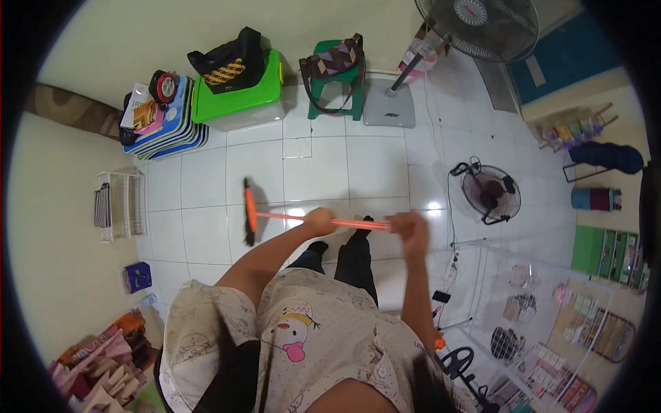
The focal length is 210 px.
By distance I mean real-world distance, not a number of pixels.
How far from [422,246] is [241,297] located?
327 millimetres

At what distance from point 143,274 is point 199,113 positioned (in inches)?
54.01

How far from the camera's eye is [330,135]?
125.7 centimetres

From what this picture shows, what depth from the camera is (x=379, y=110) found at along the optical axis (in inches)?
47.21

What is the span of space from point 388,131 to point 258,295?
123.2cm

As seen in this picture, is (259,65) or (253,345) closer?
(253,345)

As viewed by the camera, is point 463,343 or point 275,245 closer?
point 275,245

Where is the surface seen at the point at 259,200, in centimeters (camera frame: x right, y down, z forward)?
(-45.1, -8.4, 126.5)

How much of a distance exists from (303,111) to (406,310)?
49.17 inches

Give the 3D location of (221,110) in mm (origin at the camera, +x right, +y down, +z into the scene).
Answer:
(-586, -550, 915)

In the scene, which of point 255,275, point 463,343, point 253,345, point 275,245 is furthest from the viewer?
point 463,343

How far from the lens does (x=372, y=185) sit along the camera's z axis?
1.274 metres

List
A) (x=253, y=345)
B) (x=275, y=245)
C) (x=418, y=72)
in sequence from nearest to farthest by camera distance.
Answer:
(x=253, y=345) < (x=275, y=245) < (x=418, y=72)

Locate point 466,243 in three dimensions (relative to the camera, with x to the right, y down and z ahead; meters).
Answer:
(0.984, 0.216, 1.312)

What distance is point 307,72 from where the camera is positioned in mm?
782

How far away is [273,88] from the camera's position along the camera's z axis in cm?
90.5

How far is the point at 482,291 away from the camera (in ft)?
4.286

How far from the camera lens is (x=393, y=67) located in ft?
3.638

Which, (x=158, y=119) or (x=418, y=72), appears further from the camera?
(x=418, y=72)

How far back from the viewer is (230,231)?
123.9 cm

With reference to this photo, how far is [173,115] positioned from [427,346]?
4.782ft

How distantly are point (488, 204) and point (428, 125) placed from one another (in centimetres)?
67.3

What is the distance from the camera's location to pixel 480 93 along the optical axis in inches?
49.92
